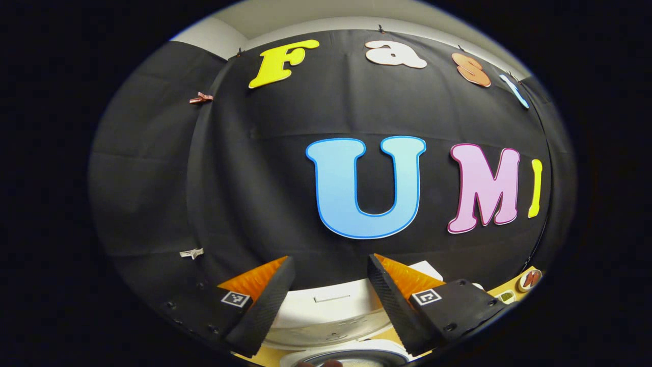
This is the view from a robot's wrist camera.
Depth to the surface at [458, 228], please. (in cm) Approximately 34.0cm.
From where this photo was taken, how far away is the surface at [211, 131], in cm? Around 49.8cm.
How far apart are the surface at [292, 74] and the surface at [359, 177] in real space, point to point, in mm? The distance is about 482mm.
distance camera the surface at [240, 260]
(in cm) I'd estimate 48.5cm.
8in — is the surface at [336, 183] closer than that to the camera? no
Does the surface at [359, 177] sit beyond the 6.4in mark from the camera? yes
